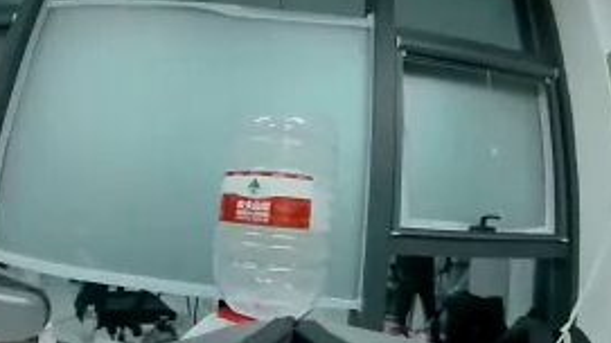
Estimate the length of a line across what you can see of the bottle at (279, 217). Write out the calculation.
Actual span ≈ 20.8 cm
Edges: (219, 212), (329, 222)
Apparent span = √((329 − 219)² + (222 − 212)²) = 110 px
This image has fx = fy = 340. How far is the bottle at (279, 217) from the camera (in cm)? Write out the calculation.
Depth = focal length × actual span ÷ apparent span = 340 × 20.8 ÷ 110 = 64.3 cm
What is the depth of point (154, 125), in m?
1.314
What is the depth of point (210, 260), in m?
1.233
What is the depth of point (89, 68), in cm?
134.4
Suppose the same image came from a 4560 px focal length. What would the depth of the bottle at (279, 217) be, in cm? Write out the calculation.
Depth = focal length × actual span ÷ apparent span = 4560 × 20.8 ÷ 110 = 862.3 cm
